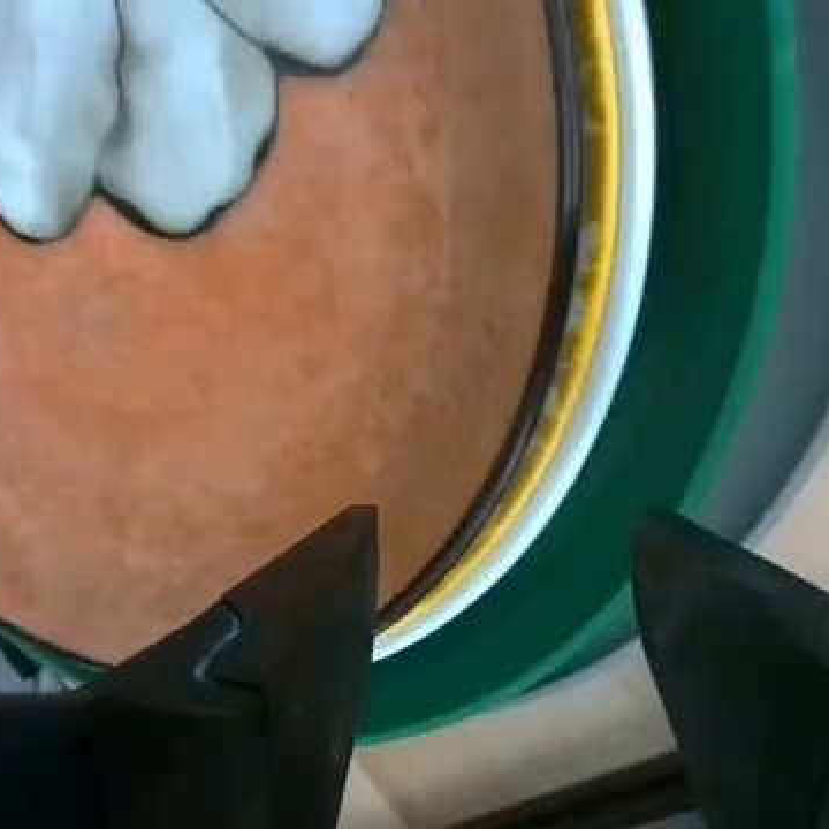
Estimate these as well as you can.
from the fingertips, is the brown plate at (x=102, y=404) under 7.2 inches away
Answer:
yes
